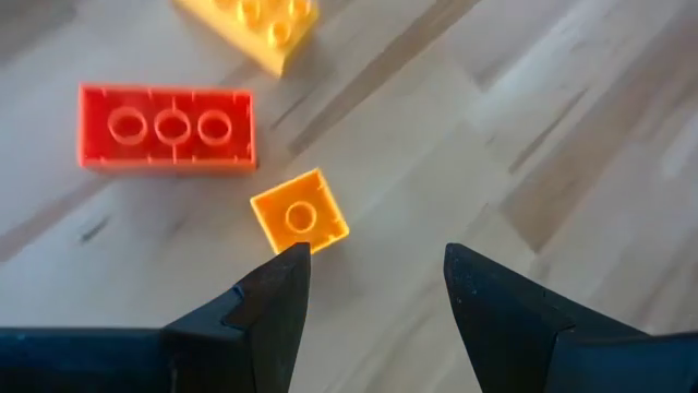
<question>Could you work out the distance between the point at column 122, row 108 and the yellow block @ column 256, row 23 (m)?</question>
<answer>about 0.068m</answer>
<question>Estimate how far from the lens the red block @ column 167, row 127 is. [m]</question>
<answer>about 0.144m</answer>
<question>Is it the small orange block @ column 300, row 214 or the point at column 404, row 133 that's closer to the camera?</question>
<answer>the small orange block @ column 300, row 214</answer>
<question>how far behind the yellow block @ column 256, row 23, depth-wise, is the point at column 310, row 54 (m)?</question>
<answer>about 0.025m</answer>
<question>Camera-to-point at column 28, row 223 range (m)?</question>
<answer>about 0.144m</answer>
